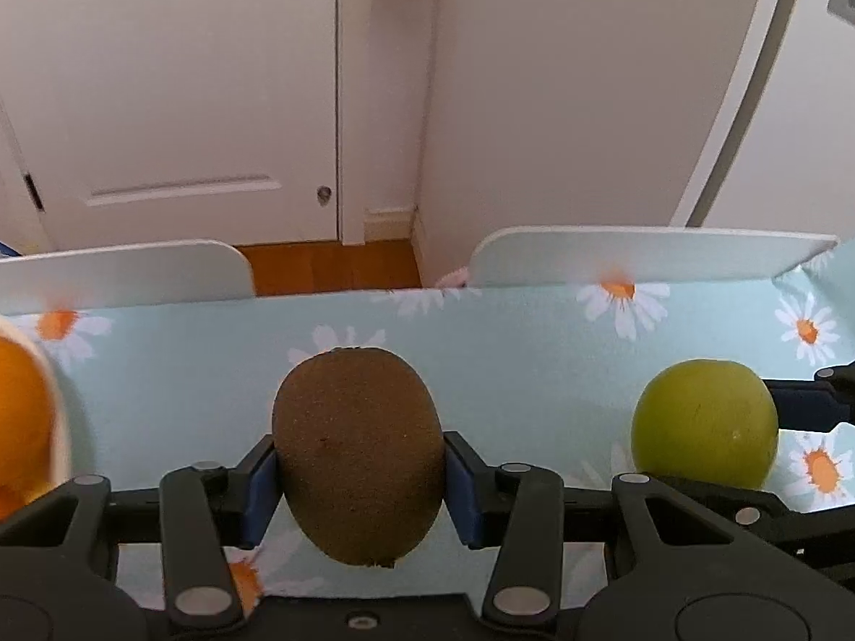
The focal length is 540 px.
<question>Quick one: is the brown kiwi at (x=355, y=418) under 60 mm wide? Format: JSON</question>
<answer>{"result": true}</answer>
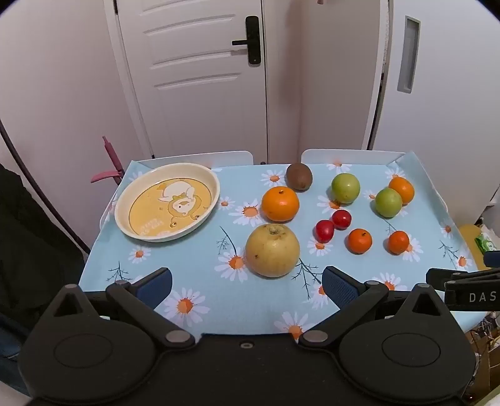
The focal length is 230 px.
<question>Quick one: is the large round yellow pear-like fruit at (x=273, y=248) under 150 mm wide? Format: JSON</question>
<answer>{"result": true}</answer>
